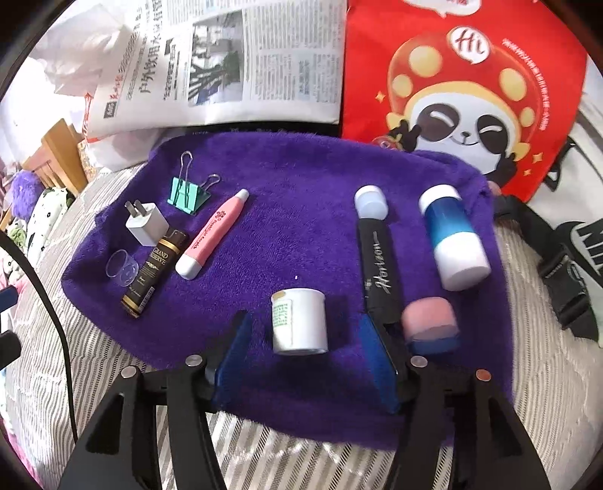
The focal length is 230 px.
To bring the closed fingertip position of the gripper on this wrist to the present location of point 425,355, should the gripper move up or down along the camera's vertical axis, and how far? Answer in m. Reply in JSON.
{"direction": "down", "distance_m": 0.019}

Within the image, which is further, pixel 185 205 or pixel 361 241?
pixel 185 205

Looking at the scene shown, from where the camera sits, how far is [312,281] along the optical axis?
0.493 ft

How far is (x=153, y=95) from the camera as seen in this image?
0.512 feet

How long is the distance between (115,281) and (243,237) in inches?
4.89

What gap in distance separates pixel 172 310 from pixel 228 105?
0.627ft

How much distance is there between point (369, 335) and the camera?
0.098 metres

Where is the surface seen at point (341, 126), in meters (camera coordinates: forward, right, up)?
(0.199, 0.035, 0.126)

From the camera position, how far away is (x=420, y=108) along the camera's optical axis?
14.9 centimetres

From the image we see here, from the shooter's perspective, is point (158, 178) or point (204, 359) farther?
point (158, 178)

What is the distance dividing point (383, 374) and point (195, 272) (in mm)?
136

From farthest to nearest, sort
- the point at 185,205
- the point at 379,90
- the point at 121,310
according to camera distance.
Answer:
the point at 185,205 → the point at 379,90 → the point at 121,310

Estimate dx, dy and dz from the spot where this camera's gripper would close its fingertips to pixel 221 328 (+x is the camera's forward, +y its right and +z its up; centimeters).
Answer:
(0.5, -5.4, -0.9)

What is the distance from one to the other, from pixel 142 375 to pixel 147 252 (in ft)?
0.462

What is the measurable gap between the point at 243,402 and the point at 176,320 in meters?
0.080

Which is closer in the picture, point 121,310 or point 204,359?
point 204,359

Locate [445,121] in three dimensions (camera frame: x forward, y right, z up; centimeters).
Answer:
(14.7, 11.9, 11.5)

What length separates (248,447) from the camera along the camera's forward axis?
0.097m

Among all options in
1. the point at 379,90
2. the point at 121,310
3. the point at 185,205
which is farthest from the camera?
the point at 185,205

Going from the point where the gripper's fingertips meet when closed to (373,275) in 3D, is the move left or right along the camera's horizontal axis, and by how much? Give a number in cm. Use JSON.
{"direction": "right", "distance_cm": 4.0}

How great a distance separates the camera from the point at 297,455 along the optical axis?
0.095 meters

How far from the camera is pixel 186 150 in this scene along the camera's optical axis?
0.217m

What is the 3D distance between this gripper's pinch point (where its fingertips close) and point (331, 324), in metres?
0.016

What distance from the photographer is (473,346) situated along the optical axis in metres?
0.112

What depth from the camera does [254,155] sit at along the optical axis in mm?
210

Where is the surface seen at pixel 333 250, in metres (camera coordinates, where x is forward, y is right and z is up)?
(0.162, 0.019, 0.004)

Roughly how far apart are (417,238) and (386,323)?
78 millimetres
